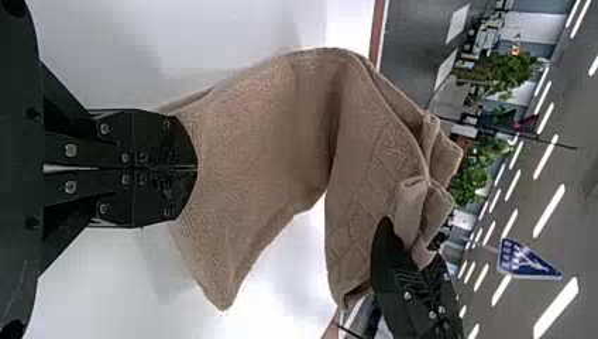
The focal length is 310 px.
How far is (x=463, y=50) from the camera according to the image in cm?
813.2

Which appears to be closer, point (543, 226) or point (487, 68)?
point (543, 226)

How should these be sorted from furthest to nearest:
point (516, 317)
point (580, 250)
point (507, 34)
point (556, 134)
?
point (507, 34), point (556, 134), point (516, 317), point (580, 250)

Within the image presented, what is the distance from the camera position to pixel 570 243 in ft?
15.09

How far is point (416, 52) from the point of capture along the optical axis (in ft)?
13.59

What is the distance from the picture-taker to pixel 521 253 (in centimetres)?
290.4

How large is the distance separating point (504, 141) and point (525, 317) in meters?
9.00

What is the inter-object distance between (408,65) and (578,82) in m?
6.02

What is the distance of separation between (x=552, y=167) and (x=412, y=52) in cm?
526.3

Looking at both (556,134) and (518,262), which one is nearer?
(518,262)

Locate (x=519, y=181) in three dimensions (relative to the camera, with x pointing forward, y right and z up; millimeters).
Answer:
(9341, 6809, -411)

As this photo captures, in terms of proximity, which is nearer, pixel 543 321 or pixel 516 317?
pixel 543 321

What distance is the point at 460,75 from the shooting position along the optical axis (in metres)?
7.72

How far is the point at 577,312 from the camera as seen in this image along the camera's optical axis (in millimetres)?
3731

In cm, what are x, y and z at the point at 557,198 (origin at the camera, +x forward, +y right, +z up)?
(569.3, 487.2, -57.0)

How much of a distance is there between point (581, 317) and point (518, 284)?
277.3 cm

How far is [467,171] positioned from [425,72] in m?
7.28

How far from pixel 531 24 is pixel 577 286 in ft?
39.85

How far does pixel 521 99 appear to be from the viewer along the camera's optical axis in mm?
11616

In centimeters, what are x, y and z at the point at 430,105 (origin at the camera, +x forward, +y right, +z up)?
(629.8, 272.5, 130.2)

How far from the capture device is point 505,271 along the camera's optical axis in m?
2.74

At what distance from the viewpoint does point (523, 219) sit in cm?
745.8

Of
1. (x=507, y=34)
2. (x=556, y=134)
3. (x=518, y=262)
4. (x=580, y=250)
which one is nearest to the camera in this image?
(x=518, y=262)
